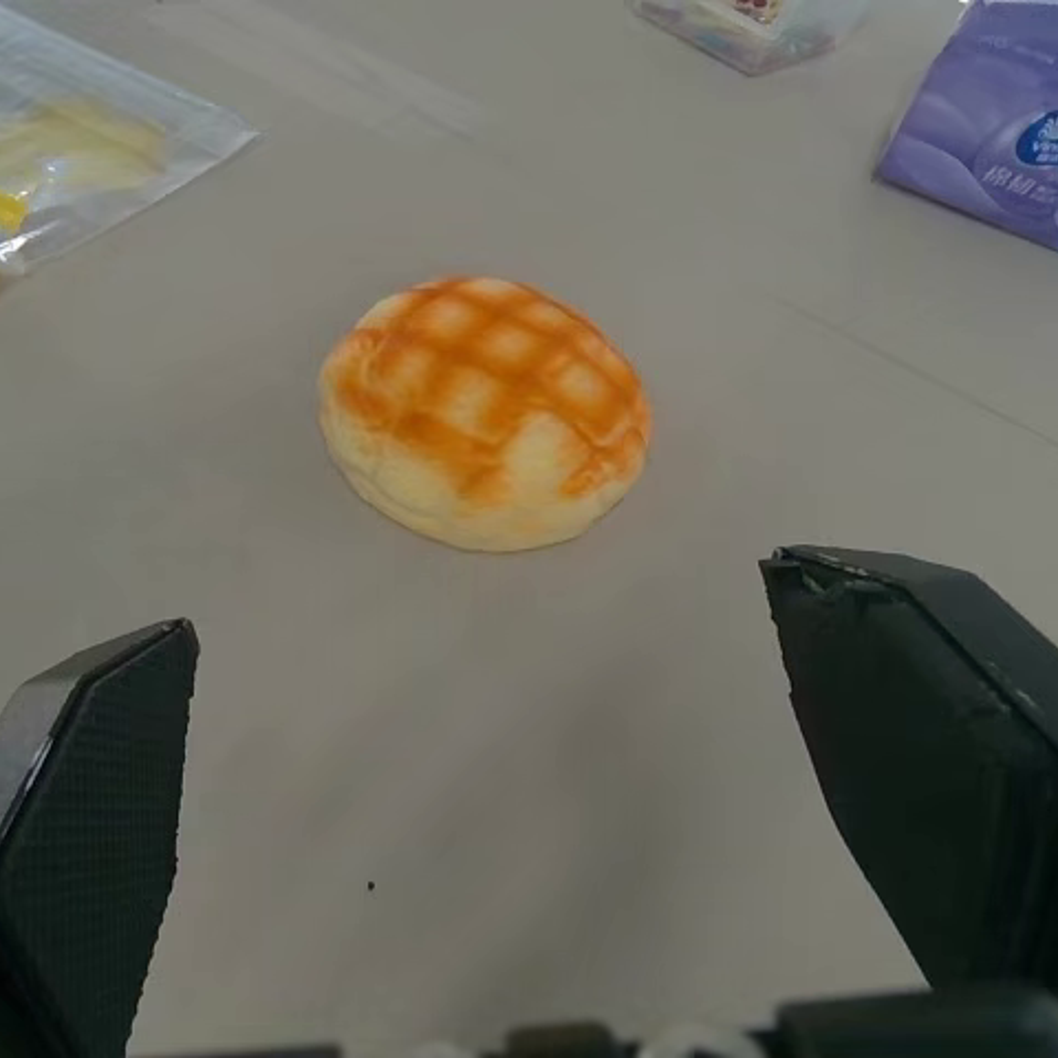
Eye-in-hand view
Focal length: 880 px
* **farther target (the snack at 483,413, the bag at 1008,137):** bag
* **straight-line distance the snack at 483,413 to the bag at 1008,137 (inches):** 11.4
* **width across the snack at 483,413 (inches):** 3.3
